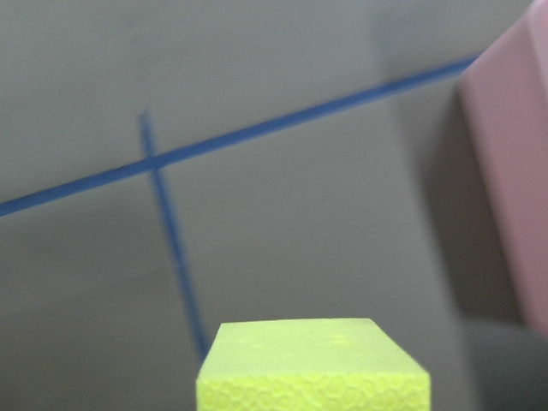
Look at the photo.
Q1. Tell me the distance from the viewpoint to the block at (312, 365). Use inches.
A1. 3.8 inches

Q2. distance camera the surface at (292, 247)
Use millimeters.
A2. 310 millimeters

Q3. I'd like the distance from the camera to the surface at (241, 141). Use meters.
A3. 0.310 meters

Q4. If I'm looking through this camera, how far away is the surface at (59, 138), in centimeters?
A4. 30.3 centimeters

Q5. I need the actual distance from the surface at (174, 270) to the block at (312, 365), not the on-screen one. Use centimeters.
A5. 22.6 centimeters

